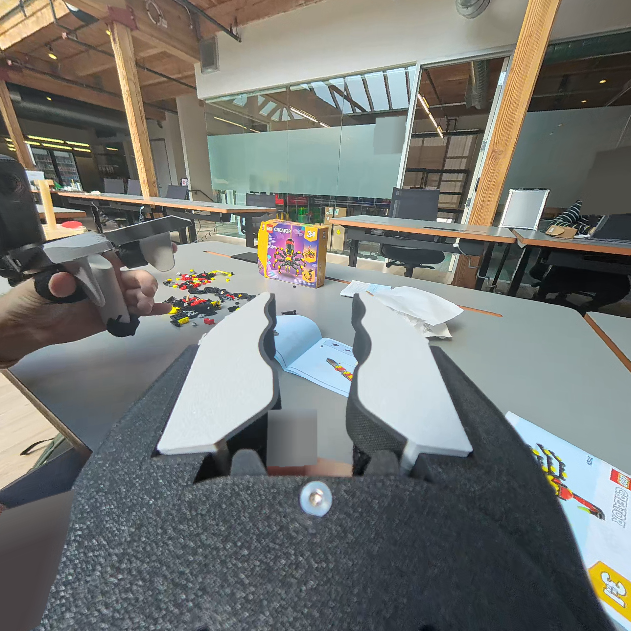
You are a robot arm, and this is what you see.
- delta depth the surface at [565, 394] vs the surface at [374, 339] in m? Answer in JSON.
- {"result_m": 0.23}
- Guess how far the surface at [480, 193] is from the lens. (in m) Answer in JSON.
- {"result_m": 2.19}
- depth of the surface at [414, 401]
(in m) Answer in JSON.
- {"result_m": 0.07}
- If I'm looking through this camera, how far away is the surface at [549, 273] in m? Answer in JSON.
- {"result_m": 2.02}
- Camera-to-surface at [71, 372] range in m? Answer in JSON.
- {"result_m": 0.32}
